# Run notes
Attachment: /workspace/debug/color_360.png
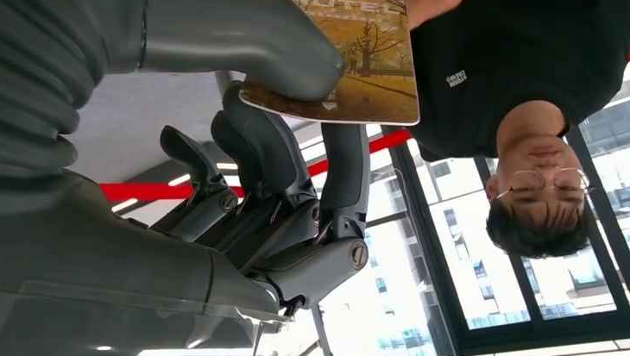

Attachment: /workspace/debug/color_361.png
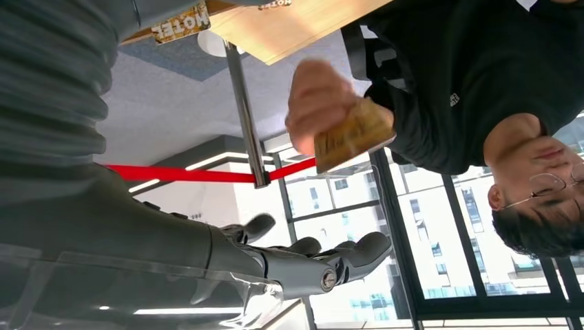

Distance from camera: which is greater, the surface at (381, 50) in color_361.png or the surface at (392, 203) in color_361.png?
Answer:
the surface at (392, 203) in color_361.png
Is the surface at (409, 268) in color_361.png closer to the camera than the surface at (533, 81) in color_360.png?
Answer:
no
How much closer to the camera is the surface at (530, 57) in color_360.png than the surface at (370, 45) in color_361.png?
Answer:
10.7 cm
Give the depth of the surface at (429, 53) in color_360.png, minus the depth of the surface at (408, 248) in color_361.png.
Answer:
-248.7 cm
